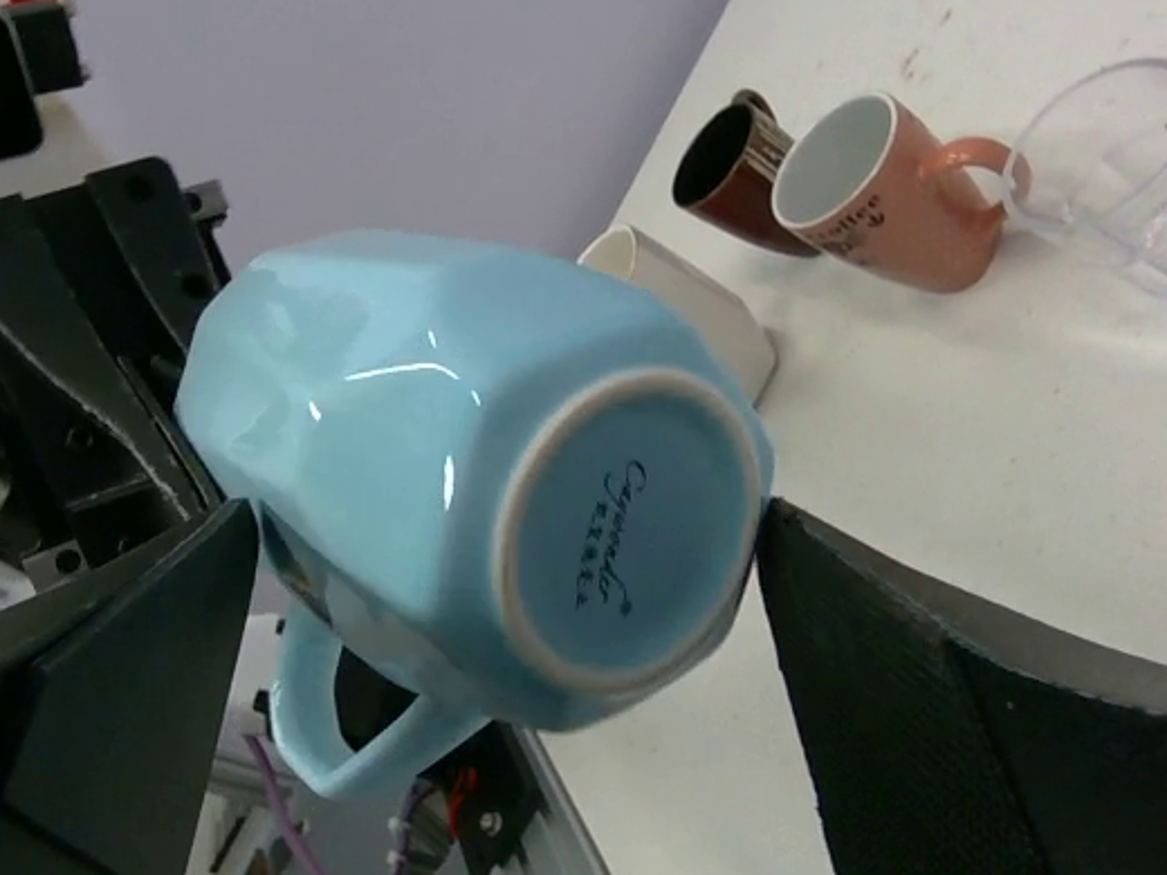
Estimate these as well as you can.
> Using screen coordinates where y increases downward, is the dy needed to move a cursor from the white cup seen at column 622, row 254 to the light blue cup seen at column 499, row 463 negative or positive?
positive
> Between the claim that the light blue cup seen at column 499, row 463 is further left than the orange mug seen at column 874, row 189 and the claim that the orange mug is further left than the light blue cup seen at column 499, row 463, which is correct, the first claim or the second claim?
the first claim
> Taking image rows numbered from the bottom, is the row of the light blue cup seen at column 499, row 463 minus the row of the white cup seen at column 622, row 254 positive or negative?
negative
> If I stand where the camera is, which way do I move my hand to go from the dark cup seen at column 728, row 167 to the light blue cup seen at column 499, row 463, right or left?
left
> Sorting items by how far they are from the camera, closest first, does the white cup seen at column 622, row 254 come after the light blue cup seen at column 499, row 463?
yes
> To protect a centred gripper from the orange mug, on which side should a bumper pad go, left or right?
right
